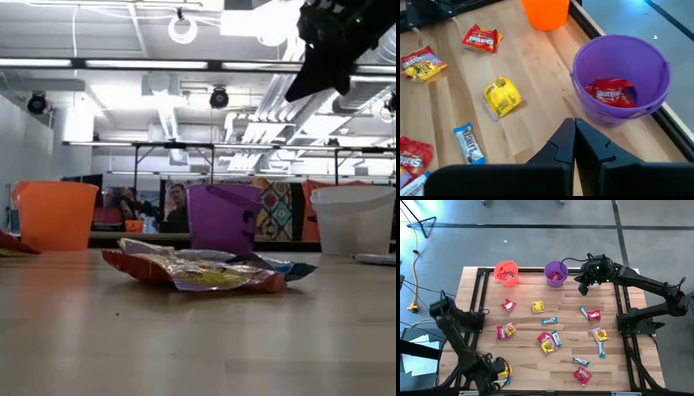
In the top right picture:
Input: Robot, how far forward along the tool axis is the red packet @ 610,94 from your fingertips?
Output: 23.9 cm
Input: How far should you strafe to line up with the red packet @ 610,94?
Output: 9.0 cm to the right
